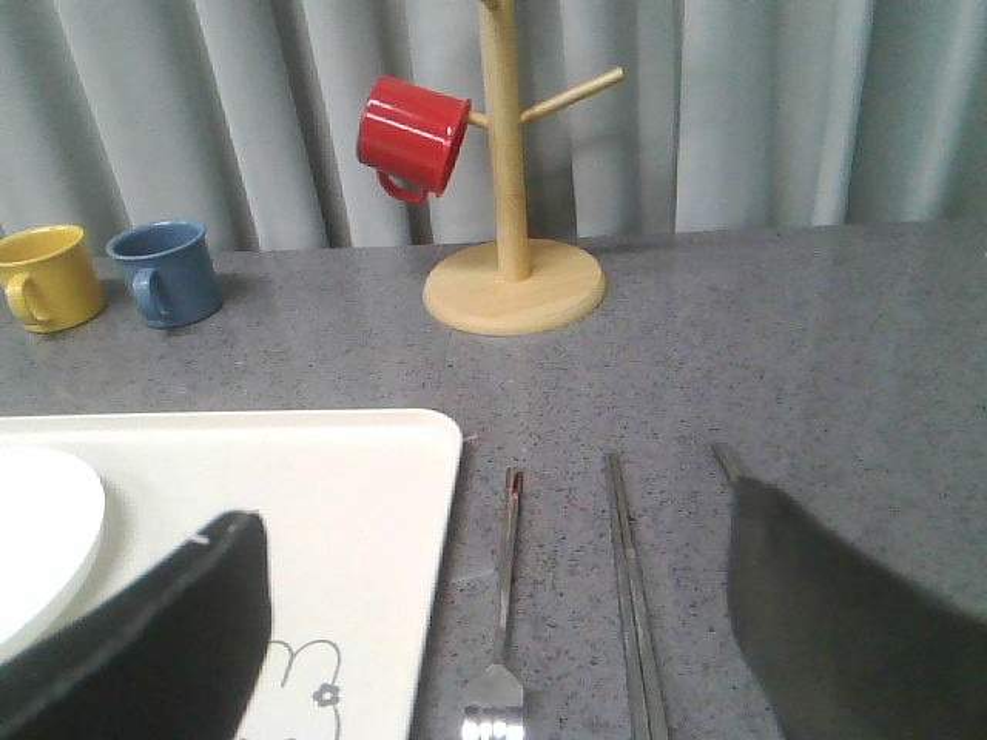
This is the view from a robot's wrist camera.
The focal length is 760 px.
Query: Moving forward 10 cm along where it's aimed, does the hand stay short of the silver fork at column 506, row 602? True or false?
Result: true
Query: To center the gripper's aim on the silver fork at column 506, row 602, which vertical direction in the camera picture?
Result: down
